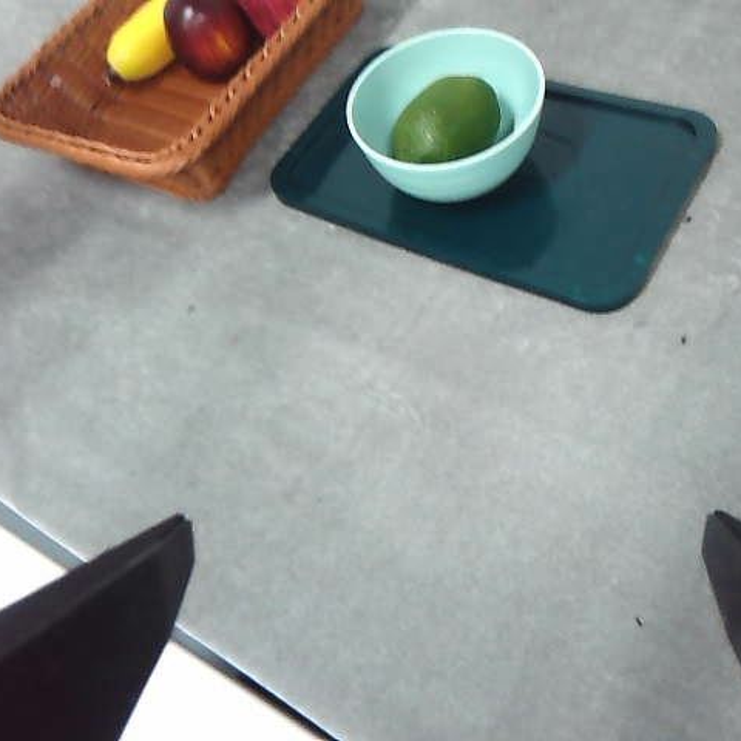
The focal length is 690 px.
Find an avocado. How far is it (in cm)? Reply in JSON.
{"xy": [445, 121], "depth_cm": 41.3}
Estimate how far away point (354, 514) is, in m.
0.358
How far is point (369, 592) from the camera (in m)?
0.337
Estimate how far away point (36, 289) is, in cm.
47.6
